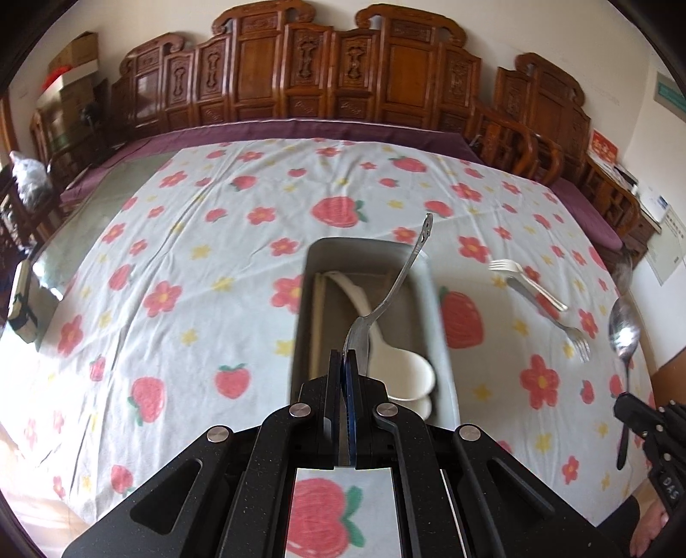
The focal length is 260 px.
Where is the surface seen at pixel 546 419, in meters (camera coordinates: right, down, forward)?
(0.228, 0.142, 0.205)

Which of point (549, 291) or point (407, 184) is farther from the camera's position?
point (407, 184)

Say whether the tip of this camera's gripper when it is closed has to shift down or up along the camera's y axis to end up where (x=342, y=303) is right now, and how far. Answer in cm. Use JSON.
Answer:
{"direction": "up", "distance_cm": 2.3}

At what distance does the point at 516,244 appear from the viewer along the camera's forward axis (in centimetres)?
37.9

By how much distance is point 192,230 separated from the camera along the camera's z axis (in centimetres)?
34.7

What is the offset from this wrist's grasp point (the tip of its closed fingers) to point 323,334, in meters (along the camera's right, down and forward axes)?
(-0.018, 0.007, 0.129)

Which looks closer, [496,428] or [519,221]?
[496,428]

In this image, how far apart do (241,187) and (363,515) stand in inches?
19.40

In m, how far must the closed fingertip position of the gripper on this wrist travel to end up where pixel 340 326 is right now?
0.135

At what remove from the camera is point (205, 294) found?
0.919 ft

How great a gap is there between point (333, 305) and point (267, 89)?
3.992 feet

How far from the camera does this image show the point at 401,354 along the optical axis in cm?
22.9

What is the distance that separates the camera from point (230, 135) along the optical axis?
878 mm

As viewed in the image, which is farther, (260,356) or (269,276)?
(269,276)

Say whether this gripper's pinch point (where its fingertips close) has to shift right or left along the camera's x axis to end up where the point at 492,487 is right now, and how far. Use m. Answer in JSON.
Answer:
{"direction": "right", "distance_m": 0.037}

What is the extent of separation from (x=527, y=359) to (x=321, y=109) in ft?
4.045

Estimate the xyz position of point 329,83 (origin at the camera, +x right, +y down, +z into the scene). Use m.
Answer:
(-0.058, -0.940, 0.920)

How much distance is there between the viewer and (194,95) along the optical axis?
91.5cm

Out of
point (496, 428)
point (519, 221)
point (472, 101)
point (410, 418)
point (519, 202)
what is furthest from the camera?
point (472, 101)

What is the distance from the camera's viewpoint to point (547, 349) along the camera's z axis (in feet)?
0.850

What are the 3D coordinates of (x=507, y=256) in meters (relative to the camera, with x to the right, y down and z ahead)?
(0.261, -0.057, 0.357)

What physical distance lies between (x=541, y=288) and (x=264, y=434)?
15.90 inches

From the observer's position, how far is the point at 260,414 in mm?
208

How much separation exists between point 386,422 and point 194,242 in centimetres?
35.9

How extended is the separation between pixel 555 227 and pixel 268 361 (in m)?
0.628

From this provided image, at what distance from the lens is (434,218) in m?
0.393

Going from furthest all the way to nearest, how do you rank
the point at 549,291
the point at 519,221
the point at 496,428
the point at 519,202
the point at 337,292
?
the point at 519,202, the point at 519,221, the point at 549,291, the point at 337,292, the point at 496,428
